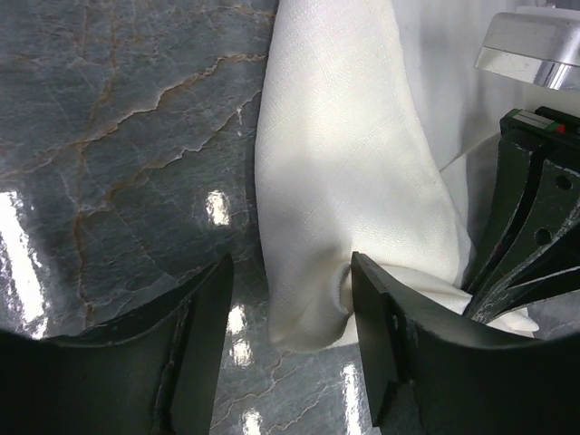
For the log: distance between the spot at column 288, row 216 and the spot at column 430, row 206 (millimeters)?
A straight line from the spot at column 288, row 216 to the spot at column 430, row 206 would be 92 millimetres long.
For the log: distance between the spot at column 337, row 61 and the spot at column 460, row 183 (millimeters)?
A straight line from the spot at column 337, row 61 to the spot at column 460, row 183 would be 119 millimetres long.
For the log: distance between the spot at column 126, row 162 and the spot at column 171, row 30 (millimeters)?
A straight line from the spot at column 126, row 162 to the spot at column 171, row 30 would be 53 millimetres long.
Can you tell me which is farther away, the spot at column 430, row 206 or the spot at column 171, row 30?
Given the spot at column 430, row 206 and the spot at column 171, row 30, the farther one from the lens is the spot at column 430, row 206.
